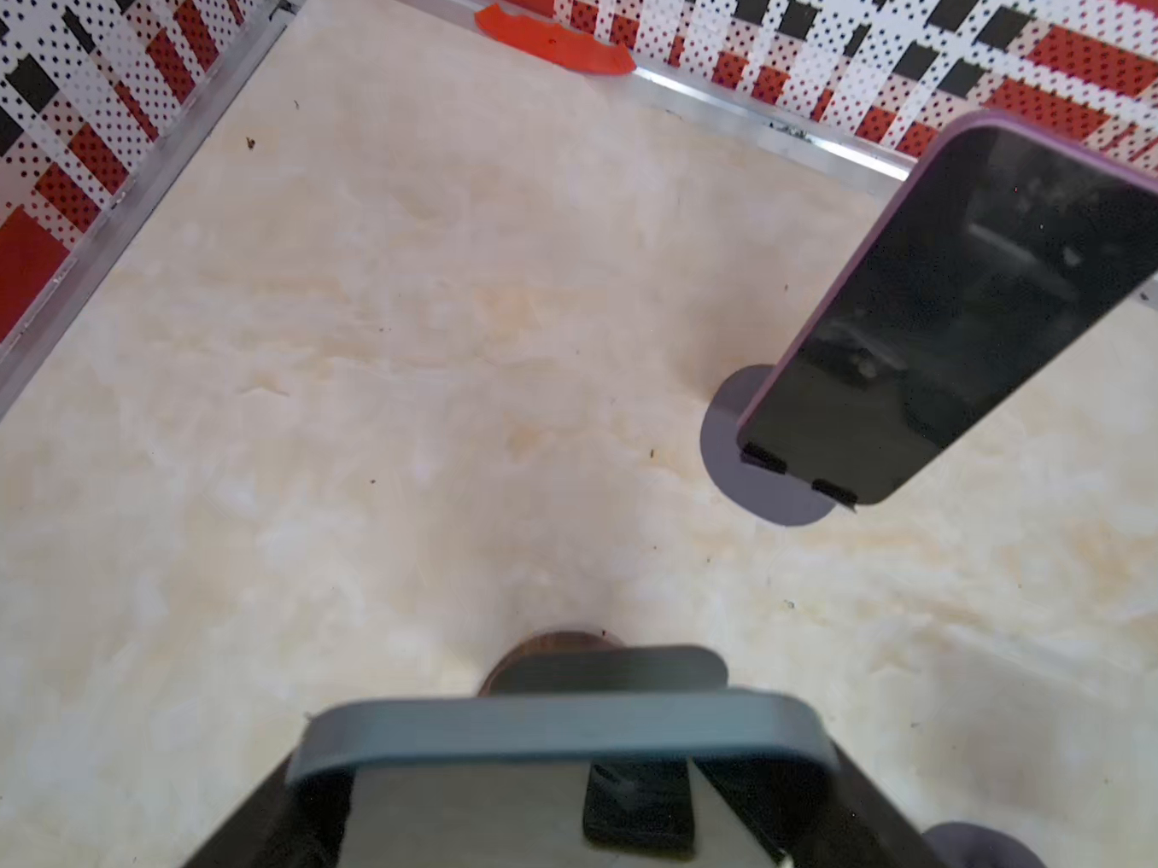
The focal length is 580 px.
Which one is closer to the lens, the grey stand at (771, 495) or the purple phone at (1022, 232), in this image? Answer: the purple phone
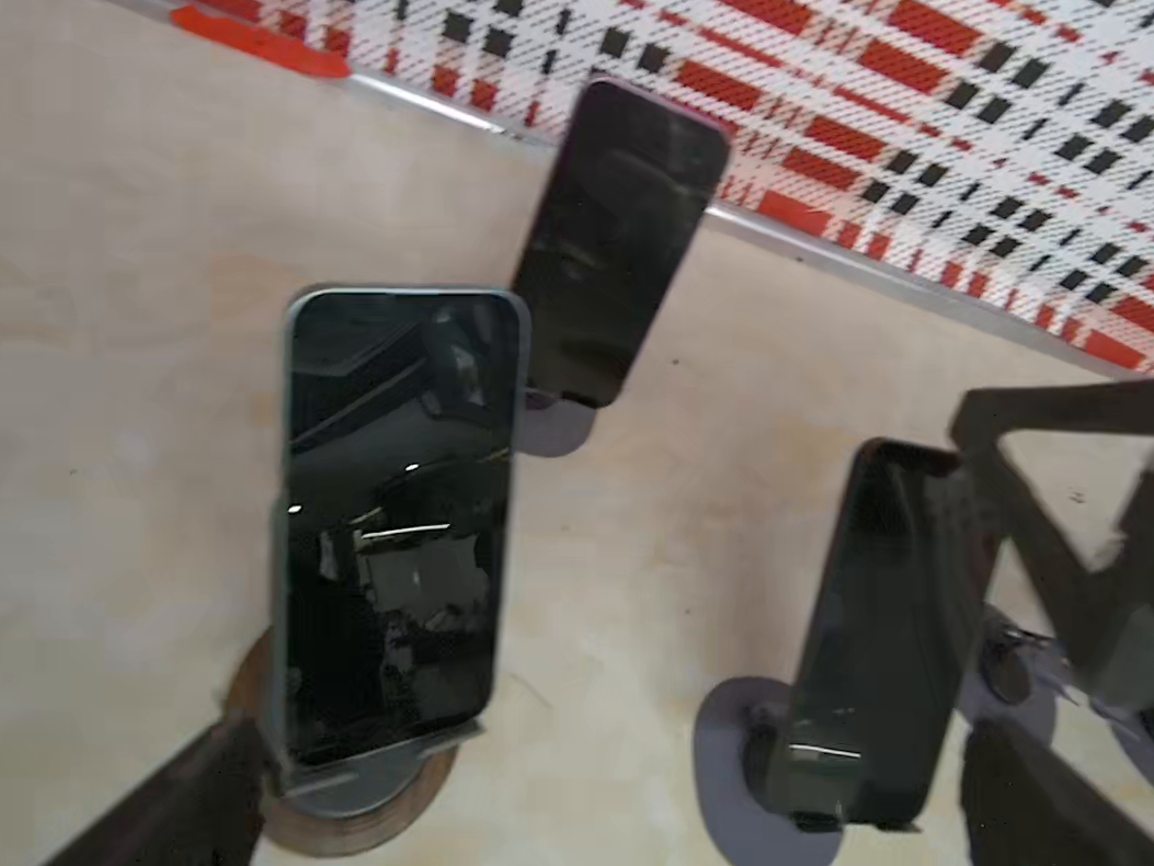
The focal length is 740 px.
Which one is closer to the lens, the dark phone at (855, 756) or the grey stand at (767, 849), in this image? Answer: the dark phone
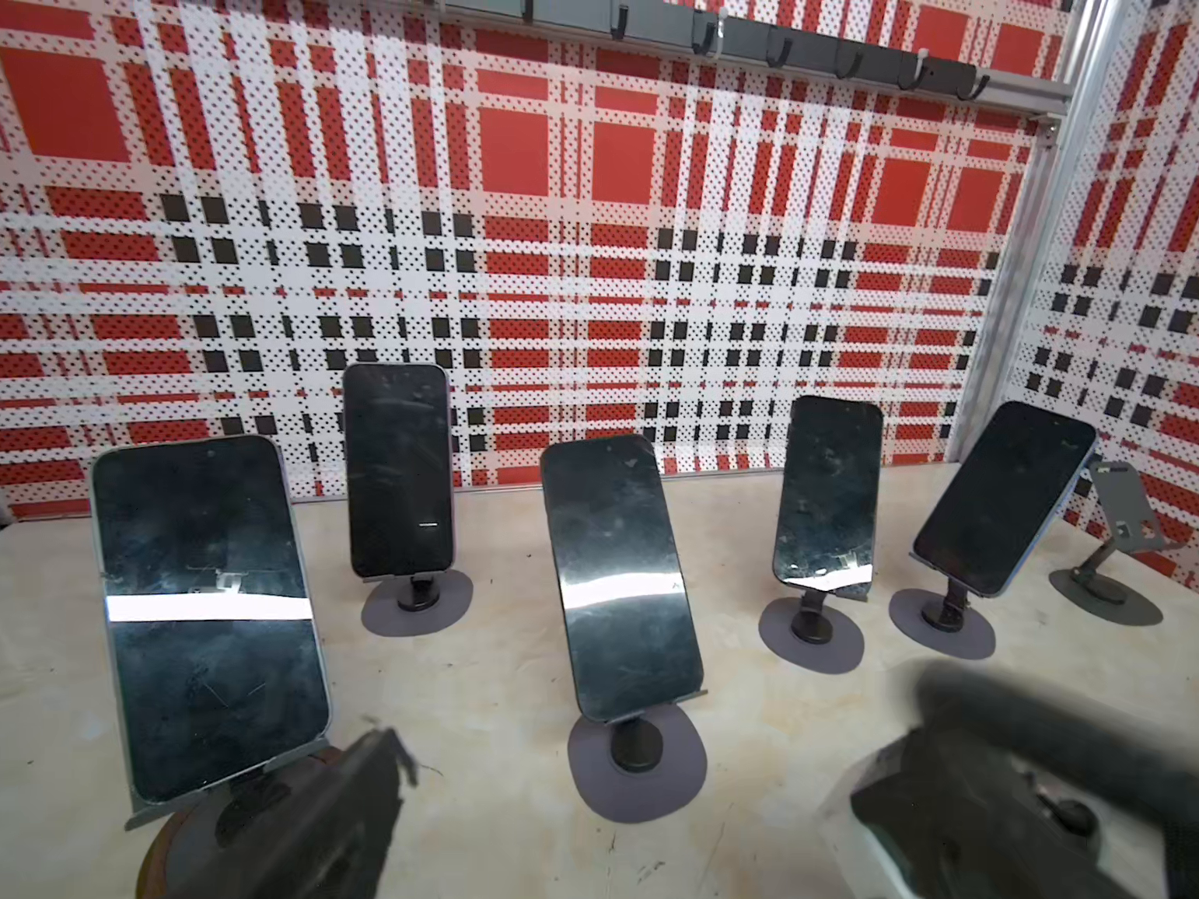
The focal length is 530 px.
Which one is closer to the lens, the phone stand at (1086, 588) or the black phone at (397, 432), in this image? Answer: the black phone
